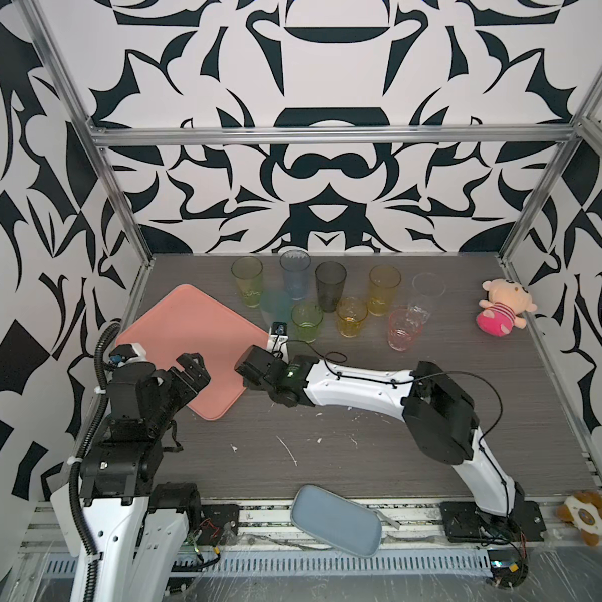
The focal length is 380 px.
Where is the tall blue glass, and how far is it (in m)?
(295, 263), 1.066 m
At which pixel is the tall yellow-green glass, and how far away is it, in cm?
(247, 270), 101.5 cm
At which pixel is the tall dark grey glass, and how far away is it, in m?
(330, 276), 1.022 m
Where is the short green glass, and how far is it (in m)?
(305, 316), 1.051 m
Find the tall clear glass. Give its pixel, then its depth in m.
(427, 287), 0.983 m
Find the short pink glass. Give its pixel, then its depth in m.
(405, 324), 1.031 m
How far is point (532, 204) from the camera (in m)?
1.12
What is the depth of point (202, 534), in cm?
73.5
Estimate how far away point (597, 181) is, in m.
0.90
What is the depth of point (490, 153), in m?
1.02
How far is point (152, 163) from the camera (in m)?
1.05
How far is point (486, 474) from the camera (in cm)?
58.5
